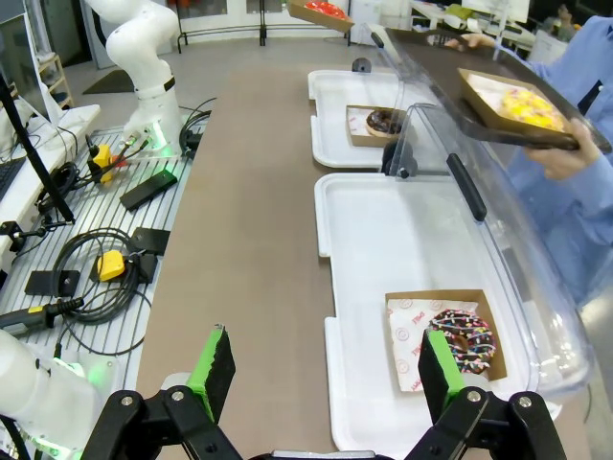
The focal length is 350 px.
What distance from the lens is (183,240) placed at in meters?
0.53

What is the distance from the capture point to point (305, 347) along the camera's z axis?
0.42 meters

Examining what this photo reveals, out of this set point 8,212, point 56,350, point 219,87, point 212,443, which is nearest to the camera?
point 212,443

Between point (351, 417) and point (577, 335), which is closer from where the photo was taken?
point (577, 335)

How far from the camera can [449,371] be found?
0.10 meters

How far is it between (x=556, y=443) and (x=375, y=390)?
0.33 meters

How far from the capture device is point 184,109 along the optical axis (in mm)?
1043

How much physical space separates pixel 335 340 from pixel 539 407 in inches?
13.02

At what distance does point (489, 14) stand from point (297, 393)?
381.4 centimetres

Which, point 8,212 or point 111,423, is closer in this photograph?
point 111,423

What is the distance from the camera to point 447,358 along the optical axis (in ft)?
0.35

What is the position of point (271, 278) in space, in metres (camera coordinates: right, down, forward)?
(-0.050, 0.057, 0.484)

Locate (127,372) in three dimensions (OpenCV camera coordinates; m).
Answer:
(-0.315, 0.236, 0.522)

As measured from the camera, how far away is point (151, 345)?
1.348ft

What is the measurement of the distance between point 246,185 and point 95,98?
10.722 ft

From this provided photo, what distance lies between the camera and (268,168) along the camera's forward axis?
2.129ft

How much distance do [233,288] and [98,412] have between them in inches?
12.91

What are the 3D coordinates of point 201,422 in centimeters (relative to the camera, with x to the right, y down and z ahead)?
(-2.8, 4.8, 8.0)

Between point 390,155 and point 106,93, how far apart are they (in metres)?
3.41

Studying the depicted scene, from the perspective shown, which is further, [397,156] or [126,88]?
[126,88]

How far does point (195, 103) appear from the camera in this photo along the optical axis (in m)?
2.62

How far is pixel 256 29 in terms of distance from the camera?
3.72 metres

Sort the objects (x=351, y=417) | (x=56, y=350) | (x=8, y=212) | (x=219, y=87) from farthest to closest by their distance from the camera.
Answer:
(x=219, y=87) → (x=8, y=212) → (x=56, y=350) → (x=351, y=417)
